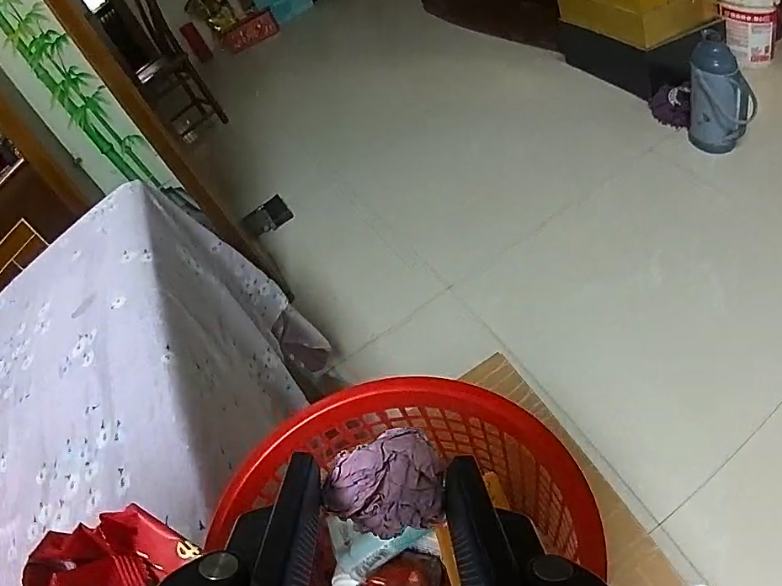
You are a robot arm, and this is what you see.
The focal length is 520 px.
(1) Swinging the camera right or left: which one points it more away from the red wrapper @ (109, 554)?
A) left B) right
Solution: B)
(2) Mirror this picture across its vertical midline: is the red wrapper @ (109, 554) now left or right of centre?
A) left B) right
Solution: B)
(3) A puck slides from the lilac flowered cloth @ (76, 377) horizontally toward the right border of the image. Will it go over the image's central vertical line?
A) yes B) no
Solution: A)
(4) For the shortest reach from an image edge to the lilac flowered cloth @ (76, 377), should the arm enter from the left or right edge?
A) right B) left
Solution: B)
